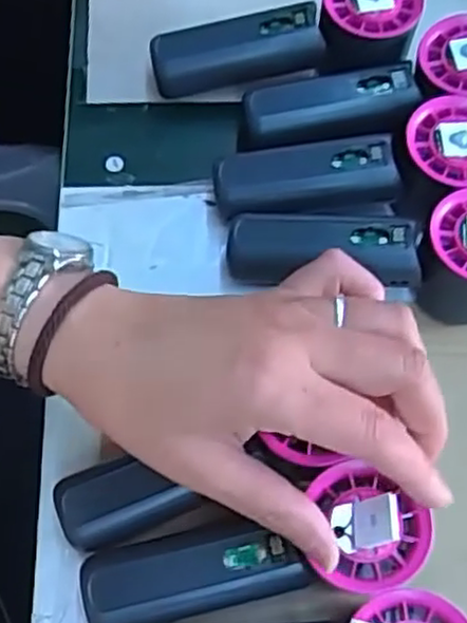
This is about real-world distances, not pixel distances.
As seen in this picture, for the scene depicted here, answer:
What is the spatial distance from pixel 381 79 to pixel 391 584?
0.930ft

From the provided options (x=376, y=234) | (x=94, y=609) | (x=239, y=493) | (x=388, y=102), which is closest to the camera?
(x=239, y=493)

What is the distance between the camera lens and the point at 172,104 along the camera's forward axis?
0.473 m

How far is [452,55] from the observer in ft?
1.418

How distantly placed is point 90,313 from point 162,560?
11.8cm

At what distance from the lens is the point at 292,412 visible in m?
0.261

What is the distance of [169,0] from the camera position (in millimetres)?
509

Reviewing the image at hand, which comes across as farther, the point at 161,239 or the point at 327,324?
the point at 161,239

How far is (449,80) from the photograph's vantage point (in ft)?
1.396

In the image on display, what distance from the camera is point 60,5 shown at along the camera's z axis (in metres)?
0.632

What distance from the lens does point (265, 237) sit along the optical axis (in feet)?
1.323

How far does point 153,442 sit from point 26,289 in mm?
79

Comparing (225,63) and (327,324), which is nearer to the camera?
(327,324)

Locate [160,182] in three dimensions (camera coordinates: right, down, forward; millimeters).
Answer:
(-44, -77, 450)

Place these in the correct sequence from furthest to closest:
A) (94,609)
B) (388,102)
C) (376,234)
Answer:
(388,102) > (376,234) > (94,609)

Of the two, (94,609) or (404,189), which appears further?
(404,189)

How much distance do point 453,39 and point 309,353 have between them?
0.252 meters

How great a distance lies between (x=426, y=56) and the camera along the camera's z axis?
0.434 metres

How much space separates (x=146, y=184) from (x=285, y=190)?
0.089m

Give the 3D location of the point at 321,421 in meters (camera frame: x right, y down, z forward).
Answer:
(0.032, 0.040, 0.265)

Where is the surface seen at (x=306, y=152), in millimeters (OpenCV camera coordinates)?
(40, -87, 417)

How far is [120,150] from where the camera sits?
459mm

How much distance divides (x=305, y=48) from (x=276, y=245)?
0.133 meters
